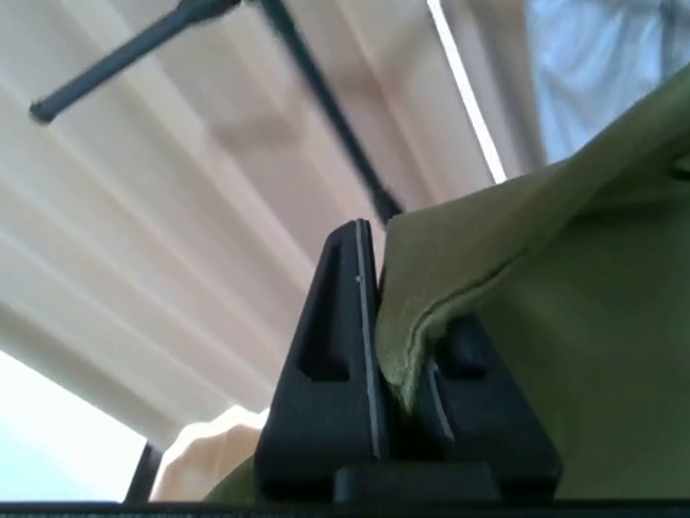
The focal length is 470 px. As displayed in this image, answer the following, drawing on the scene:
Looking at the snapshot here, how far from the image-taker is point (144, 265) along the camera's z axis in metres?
1.034

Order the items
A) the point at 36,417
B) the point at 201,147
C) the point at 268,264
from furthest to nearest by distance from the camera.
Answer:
the point at 36,417 → the point at 268,264 → the point at 201,147

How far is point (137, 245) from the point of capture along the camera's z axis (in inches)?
38.92

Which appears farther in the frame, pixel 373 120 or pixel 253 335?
pixel 253 335

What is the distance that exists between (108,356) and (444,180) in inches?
42.32

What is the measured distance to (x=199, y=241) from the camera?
96.2 centimetres

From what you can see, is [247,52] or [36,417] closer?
[247,52]

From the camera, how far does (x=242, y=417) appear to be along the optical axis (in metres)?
1.561

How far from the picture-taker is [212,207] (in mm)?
894

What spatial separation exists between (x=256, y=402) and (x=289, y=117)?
1.013 metres

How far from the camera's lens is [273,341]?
120.8cm

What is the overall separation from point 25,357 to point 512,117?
4.447 feet

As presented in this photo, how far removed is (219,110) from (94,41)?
193 mm

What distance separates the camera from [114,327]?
4.004ft

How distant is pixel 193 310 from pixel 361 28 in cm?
77.1

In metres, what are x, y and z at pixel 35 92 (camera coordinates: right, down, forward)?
(-0.499, -0.268, 0.748)

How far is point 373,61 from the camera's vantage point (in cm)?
66.7

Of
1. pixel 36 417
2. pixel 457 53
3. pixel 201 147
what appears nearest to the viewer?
pixel 457 53

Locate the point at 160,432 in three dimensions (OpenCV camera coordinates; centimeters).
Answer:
(-62.2, 58.4, 157.2)

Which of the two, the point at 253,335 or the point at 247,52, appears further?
the point at 253,335

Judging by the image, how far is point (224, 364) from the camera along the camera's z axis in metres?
1.313

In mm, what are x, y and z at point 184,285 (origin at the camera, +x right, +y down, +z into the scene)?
(-367, 61, 1073)

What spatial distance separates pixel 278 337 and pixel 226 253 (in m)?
0.306
